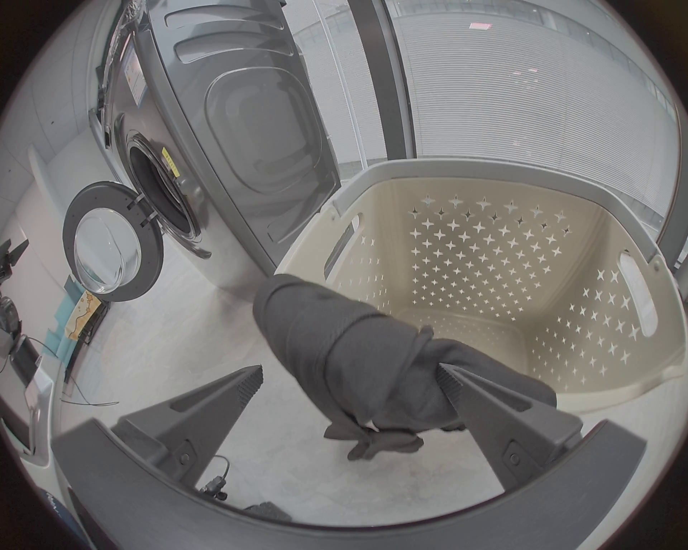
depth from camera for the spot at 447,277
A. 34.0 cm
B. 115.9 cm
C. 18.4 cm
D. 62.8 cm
A
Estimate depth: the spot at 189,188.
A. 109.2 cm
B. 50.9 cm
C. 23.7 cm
C
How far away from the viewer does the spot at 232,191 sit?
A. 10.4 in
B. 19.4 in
A
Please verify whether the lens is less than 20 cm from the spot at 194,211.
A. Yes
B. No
B
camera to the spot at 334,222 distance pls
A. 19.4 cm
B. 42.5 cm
A
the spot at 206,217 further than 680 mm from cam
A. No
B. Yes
A
